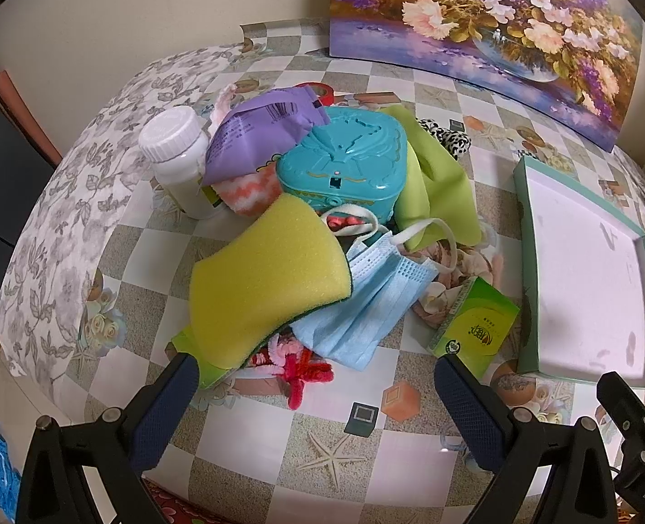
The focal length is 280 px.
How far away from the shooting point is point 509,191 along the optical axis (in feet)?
0.830

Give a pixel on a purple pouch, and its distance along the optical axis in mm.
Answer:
(257, 132), 156 mm

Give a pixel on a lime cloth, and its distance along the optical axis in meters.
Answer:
[434, 182], 0.234 meters

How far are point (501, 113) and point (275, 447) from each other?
0.494 metres

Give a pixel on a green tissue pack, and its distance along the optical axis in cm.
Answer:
[475, 323], 16.8 cm

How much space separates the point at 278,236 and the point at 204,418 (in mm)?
154

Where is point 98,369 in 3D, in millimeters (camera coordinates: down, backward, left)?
(103, -192, 219)

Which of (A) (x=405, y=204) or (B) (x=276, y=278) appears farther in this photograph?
(A) (x=405, y=204)

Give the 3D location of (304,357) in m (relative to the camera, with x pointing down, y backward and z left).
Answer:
(0.064, -0.180, 0.012)

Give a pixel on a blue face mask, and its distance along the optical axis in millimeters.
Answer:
(371, 300), 174 millimeters

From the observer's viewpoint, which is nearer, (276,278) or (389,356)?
(276,278)

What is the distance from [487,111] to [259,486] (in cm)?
50.6

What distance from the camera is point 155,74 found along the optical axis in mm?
427

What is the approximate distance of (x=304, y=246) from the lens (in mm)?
147

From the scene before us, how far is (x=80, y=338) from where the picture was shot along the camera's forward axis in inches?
8.08

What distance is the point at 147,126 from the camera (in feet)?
0.558

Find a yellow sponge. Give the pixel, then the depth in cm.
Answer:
(262, 282), 14.7 cm

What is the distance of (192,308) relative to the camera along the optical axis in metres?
0.159

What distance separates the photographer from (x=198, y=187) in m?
0.207

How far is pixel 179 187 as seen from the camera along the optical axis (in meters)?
0.200

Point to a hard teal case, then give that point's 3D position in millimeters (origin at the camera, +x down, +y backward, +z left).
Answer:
[343,159], at (-61, -159, -13)

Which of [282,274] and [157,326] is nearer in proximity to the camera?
[282,274]

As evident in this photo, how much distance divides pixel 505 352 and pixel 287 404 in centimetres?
18.3
